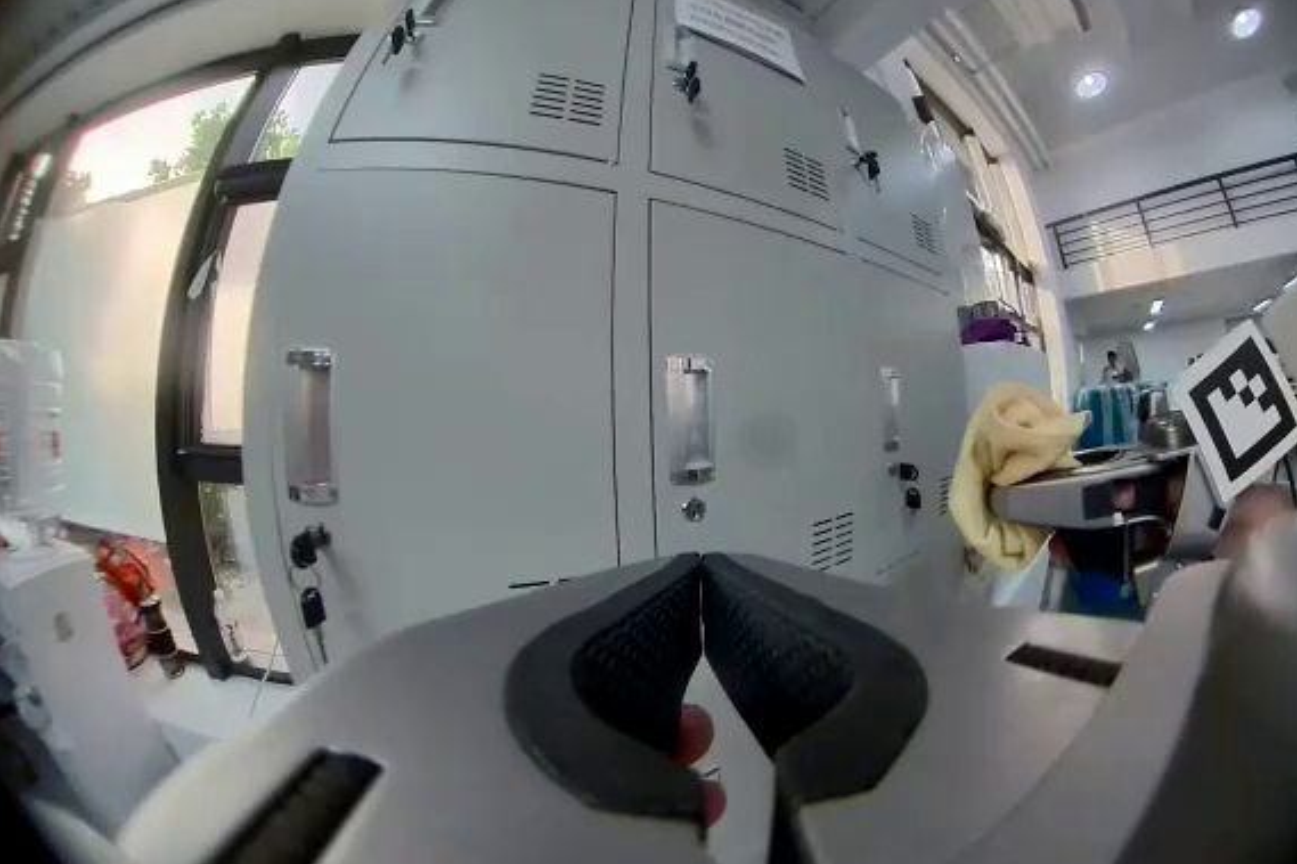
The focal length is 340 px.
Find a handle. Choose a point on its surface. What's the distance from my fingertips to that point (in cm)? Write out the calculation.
Where the fingertips would meet: pixel (717, 547), depth ≈ 11.0 cm
Handle: pixel (687, 372), depth ≈ 28.7 cm
Forward = object depth − fingertip depth = 28.7 − 11.0 = 17.7 cm
Right of the fingertips ≈ -1.4 cm
Down from the fingertips ≈ -6.7 cm
Distance = √(forward² + right² + down²) = √(17.7² + (-1.4)² + (-6.7)²) = 19.0 cm
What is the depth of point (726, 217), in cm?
31.8
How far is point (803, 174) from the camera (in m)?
0.38
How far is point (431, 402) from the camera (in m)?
0.20
